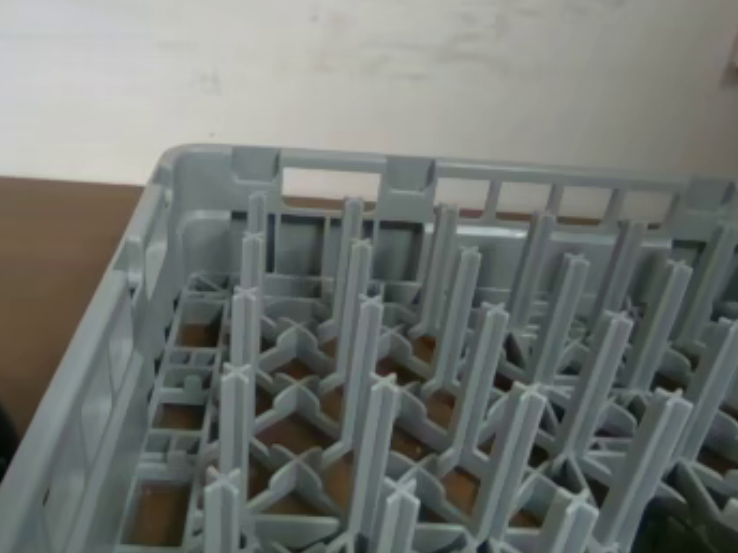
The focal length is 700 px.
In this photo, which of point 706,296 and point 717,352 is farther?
point 706,296

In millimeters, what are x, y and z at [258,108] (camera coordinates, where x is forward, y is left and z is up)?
(591, 96, 145)

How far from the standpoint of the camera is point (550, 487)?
0.318m

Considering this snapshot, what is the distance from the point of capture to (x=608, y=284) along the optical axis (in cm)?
44.1

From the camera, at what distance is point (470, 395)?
329mm

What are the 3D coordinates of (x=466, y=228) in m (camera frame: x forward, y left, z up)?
(0.458, -0.061, 0.031)

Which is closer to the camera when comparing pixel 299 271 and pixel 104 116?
pixel 299 271

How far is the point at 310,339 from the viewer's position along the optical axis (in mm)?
392

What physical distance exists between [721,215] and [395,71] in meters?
0.268

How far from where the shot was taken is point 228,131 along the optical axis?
0.598 meters

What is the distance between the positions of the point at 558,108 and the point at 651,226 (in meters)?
0.181

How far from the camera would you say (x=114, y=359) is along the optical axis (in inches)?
10.40

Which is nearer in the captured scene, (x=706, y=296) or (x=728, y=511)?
(x=728, y=511)

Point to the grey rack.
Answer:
(462, 384)

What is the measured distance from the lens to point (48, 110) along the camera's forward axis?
0.575 metres

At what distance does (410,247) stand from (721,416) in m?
0.196

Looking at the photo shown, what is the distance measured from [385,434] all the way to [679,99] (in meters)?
0.481

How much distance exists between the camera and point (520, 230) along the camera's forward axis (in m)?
0.470
